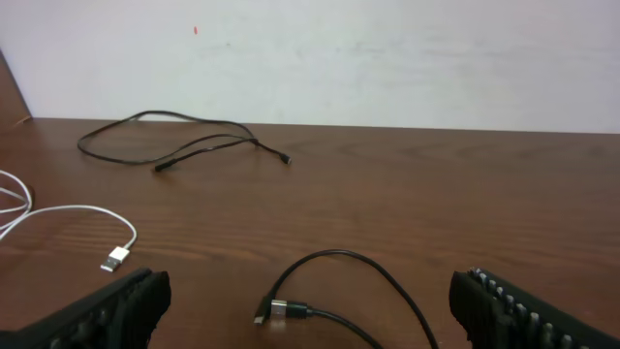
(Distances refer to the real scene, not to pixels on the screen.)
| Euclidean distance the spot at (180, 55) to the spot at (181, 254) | 391 millimetres. |
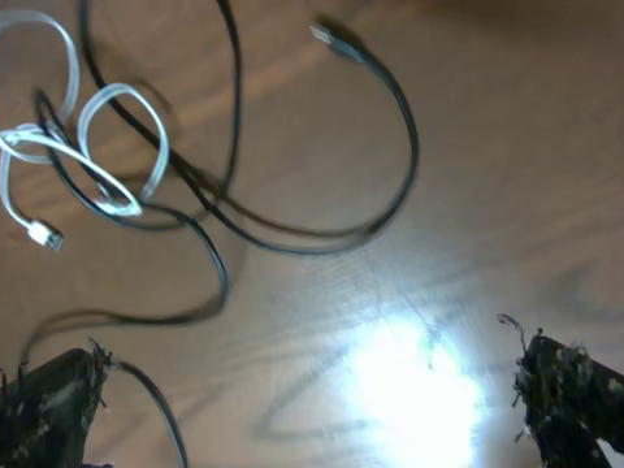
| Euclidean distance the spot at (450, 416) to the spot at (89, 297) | 295 millimetres. |
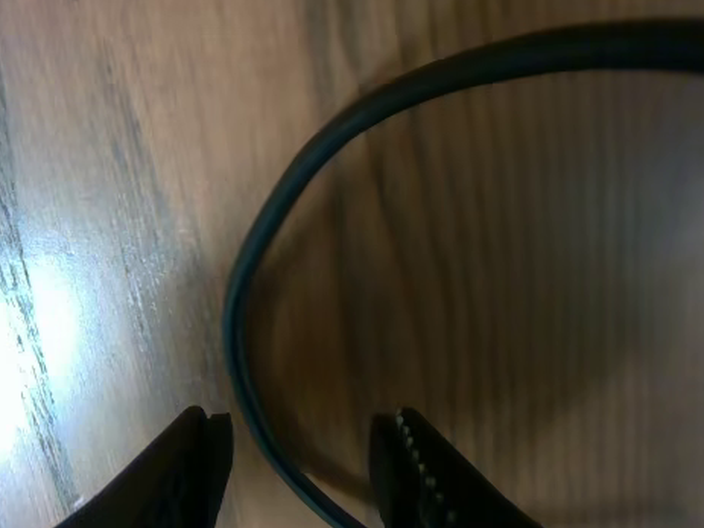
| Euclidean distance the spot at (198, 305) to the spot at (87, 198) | 32 millimetres. |
